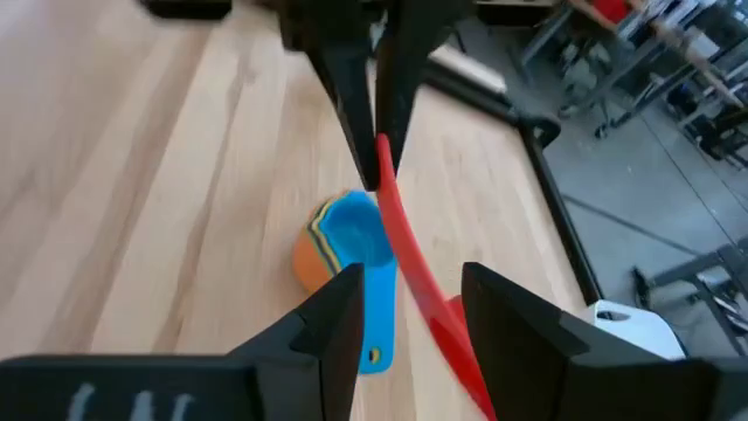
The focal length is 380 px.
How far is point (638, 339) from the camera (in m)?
0.430
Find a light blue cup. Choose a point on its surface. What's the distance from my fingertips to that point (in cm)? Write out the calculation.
Where the fingertips would meet: at (412, 277), depth ~ 10.9 cm
Light blue cup: at (352, 227), depth ~ 31.6 cm
Forward = object depth - fingertip depth = 31.6 - 10.9 = 20.7 cm
Right of the fingertips ~ -3.0 cm
Down from the fingertips ~ -0.6 cm
Straight-line distance = sqrt(forward**2 + right**2 + down**2) = sqrt(20.7**2 + (-3.0)**2 + (-0.6)**2) = 20.9 cm
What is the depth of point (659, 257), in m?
2.780
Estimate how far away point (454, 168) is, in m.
0.531
